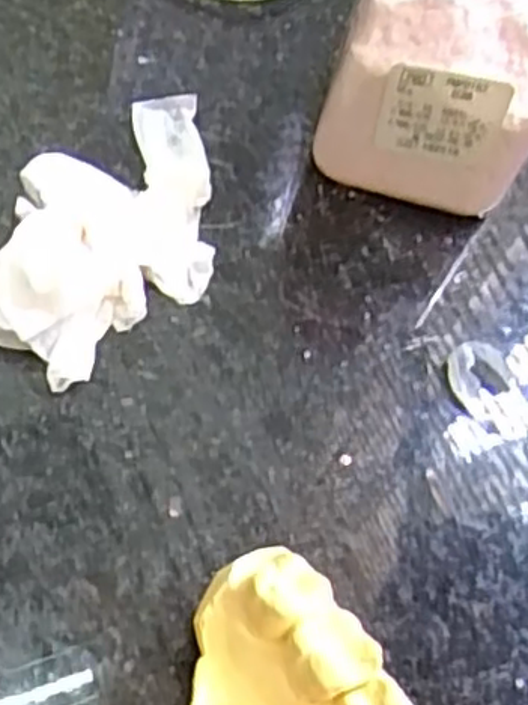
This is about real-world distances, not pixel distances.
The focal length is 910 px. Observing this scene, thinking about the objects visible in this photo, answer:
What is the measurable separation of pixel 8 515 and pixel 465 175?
0.11 m

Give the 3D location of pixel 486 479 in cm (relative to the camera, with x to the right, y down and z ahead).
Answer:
(4.0, 2.3, 17.1)

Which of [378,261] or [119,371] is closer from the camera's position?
[119,371]

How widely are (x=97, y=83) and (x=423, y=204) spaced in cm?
7.6

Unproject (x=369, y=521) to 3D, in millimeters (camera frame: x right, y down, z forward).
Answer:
(18, 30, 162)

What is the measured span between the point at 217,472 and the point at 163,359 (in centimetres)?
2.5

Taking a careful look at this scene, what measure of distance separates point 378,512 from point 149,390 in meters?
0.05

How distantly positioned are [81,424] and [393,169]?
82 mm

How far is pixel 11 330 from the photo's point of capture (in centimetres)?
16.2

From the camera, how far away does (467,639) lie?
15.5 cm

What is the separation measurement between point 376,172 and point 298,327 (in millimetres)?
38

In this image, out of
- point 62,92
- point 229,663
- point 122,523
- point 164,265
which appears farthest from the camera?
point 62,92

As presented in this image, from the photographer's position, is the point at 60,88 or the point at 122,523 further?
the point at 60,88

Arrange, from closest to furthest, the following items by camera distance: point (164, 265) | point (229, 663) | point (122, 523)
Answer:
point (229, 663) → point (122, 523) → point (164, 265)

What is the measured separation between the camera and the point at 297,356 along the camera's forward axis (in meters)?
0.18

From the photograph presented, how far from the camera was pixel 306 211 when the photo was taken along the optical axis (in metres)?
0.19

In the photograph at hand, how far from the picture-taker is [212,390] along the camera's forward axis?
0.556ft

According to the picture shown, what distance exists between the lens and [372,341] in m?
0.18

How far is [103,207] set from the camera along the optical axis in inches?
6.79

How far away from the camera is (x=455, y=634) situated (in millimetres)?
155

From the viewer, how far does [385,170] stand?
19.0 cm

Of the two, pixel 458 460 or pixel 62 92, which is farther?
pixel 62 92

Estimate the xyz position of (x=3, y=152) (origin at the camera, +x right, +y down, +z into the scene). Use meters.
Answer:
(-0.055, -0.042, 0.188)
